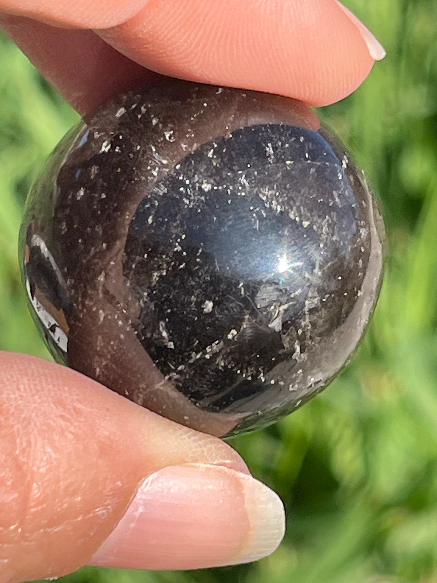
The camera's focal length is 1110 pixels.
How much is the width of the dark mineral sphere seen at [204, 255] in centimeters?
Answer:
around 3.0 cm
